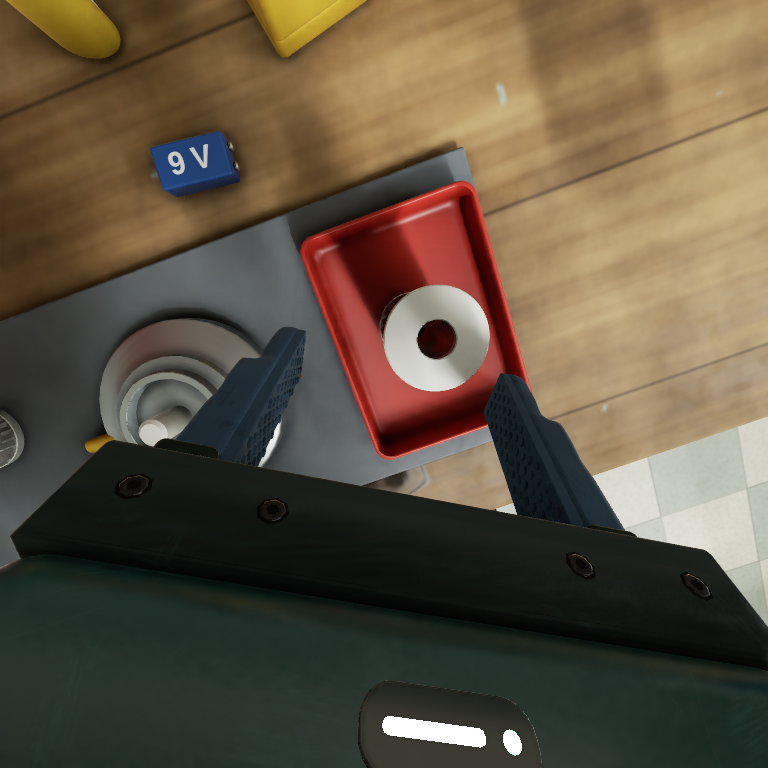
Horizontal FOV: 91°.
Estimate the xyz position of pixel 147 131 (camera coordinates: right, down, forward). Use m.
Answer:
(-0.154, -0.164, 0.245)

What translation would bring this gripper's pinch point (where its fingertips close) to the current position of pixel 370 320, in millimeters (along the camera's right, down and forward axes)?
(-16, -39, 106)

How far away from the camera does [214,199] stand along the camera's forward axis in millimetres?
254

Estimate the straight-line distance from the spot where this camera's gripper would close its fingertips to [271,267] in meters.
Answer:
0.149

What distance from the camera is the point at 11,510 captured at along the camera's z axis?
28.4 cm

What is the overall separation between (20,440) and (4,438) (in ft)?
0.035

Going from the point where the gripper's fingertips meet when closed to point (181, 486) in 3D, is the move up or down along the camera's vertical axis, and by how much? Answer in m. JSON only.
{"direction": "down", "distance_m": 0.020}

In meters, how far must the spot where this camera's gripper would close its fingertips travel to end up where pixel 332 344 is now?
0.123

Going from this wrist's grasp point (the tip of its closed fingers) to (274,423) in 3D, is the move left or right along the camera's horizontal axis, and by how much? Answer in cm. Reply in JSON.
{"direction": "left", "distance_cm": 4.0}

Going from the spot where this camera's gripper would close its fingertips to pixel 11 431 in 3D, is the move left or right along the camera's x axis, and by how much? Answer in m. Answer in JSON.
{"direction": "left", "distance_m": 0.269}

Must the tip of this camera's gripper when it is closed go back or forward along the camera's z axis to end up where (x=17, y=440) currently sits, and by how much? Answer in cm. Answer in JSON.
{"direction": "forward", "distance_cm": 11.5}

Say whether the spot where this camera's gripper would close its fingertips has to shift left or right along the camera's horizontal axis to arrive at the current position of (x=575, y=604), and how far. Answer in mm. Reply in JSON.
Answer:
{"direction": "right", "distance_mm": 22}

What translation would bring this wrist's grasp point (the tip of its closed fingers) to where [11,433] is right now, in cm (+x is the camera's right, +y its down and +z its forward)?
(-26.9, 3.9, 11.3)

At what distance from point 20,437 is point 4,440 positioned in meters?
0.011

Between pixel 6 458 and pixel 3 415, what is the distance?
3.0cm

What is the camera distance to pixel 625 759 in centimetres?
4.0

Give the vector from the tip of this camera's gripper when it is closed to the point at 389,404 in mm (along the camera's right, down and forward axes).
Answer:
(-2, 19, 119)

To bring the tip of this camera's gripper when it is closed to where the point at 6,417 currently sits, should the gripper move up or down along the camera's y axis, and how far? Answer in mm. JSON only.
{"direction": "down", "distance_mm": 28}

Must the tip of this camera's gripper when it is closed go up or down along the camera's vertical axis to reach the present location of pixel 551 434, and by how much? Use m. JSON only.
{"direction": "down", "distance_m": 0.020}

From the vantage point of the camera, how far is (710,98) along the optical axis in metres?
0.250
